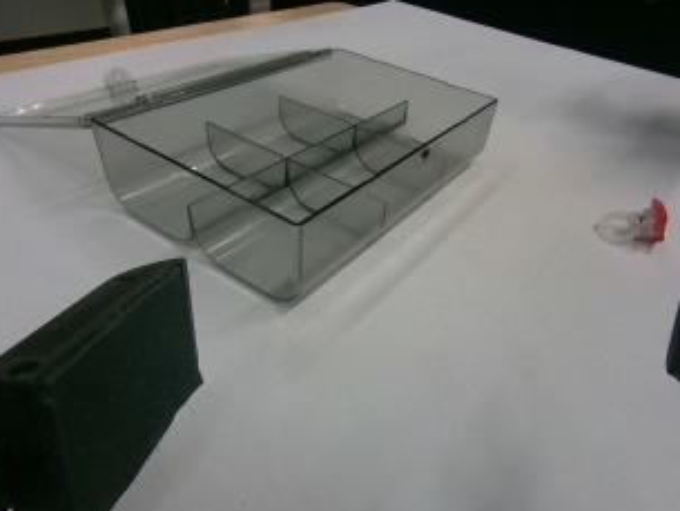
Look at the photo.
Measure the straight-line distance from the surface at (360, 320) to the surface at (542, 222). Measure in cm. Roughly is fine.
14 centimetres
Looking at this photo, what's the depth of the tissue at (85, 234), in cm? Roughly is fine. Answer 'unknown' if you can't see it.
unknown
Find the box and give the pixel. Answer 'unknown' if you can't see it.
(304, 253)
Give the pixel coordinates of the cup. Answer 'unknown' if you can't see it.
unknown
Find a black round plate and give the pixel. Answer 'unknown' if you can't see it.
unknown
